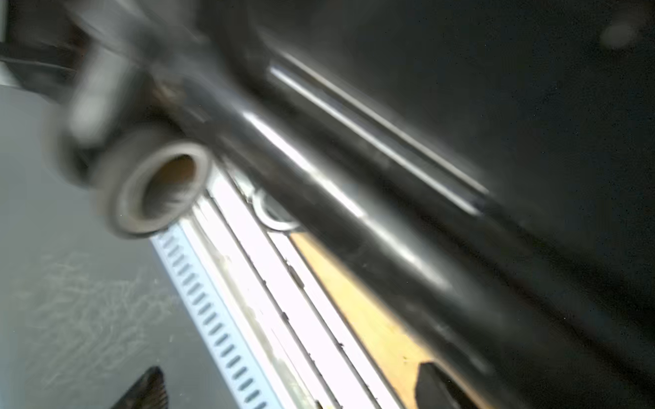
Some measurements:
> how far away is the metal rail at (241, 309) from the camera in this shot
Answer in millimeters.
311 millimeters
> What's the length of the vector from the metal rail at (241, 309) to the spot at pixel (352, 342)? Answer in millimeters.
106 millimeters
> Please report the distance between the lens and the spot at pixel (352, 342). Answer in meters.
0.286 meters
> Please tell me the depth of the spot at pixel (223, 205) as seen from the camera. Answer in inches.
12.8 inches
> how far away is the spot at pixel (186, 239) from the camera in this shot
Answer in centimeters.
33.2 centimeters
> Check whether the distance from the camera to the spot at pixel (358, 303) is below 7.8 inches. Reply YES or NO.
NO
